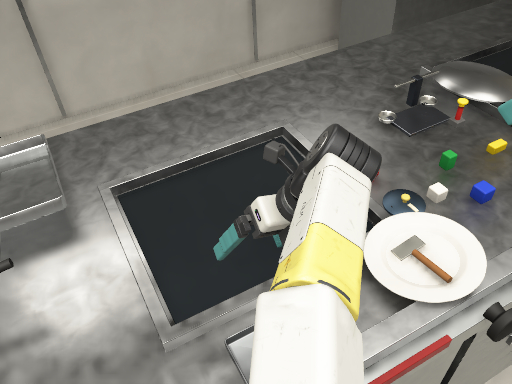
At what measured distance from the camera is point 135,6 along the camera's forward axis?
304.9 centimetres

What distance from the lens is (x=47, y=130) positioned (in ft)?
10.413

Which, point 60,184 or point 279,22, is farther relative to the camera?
point 279,22

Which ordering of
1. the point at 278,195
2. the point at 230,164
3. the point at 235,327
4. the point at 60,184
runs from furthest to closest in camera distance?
the point at 230,164 > the point at 60,184 > the point at 235,327 > the point at 278,195

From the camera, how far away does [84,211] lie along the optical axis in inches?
47.44

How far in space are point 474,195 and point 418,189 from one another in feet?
0.459

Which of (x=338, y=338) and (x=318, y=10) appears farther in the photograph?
(x=318, y=10)

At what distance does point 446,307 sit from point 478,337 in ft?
1.103

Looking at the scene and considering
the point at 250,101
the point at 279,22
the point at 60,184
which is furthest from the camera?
the point at 279,22

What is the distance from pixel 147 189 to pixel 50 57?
7.339ft

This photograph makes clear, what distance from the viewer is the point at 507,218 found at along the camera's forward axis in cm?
111.7

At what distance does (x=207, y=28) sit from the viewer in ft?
11.162

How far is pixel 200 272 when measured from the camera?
1.026 m

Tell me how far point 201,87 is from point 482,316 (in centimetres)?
296.8

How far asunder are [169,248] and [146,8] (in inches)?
99.63

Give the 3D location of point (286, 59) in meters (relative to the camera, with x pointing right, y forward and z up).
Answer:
(0.266, 3.817, 1.154)

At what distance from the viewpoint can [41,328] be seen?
946mm

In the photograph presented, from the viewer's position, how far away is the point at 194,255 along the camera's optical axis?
106.4 cm

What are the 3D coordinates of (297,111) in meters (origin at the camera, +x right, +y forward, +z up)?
(0.144, 1.522, 0.279)

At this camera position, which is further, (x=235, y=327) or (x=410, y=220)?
(x=410, y=220)

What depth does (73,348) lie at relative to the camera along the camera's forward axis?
0.908m

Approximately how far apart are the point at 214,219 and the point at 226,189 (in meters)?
0.118

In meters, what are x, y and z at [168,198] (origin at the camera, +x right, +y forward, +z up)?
(-0.243, 1.216, -0.018)
